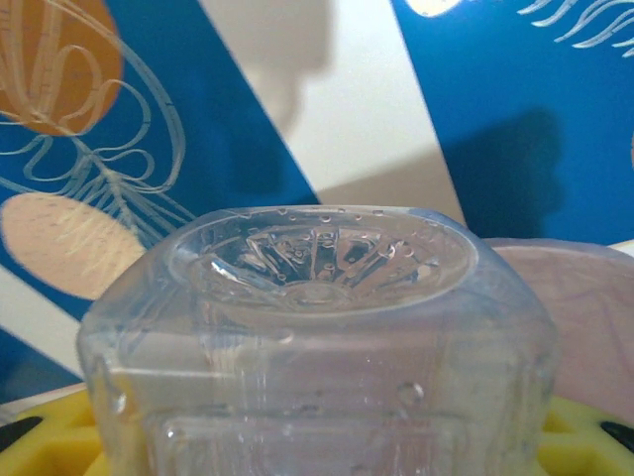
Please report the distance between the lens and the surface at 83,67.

31.9 centimeters

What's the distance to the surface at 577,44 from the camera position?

28.0 centimeters

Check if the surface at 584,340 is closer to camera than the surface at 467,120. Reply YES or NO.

YES

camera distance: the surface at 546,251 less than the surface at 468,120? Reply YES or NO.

YES

